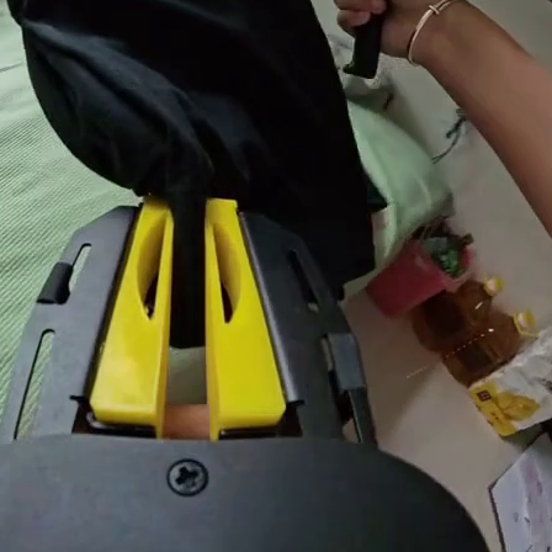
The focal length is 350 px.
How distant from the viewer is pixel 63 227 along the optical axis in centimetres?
41.2

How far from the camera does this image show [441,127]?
3.533 ft

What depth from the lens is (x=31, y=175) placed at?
423 millimetres

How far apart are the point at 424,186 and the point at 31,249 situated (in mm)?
928

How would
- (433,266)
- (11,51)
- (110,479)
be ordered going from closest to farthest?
(110,479), (11,51), (433,266)

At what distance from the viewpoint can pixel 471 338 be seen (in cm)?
124.2

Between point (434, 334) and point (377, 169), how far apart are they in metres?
0.814

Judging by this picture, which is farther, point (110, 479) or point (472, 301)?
point (472, 301)

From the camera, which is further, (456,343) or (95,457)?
(456,343)

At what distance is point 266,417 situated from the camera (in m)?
0.070

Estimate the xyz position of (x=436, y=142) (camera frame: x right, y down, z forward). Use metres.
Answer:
(0.583, -0.436, 1.109)

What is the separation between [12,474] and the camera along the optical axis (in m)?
0.042

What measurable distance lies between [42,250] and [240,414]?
43.5 centimetres

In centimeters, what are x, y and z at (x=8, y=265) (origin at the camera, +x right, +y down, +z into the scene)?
(-33.6, -0.2, 35.0)

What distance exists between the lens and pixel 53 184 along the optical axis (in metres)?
0.435

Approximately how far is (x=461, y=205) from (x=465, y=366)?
622 millimetres

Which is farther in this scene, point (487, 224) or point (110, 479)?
point (487, 224)

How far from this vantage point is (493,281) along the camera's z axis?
1152 mm

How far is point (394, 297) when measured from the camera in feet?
4.131

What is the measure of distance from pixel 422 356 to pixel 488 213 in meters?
0.574

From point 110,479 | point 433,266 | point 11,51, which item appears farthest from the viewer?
point 433,266

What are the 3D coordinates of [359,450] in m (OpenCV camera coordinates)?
(0.016, 0.032, 0.061)

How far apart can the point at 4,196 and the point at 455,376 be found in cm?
157.2
